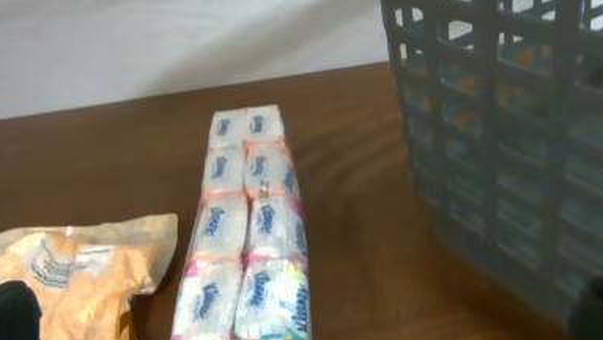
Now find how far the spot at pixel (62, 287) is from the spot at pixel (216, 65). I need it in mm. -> 346 millimetres
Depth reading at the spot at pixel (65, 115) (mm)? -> 615 millimetres
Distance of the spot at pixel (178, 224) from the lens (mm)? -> 394 millimetres
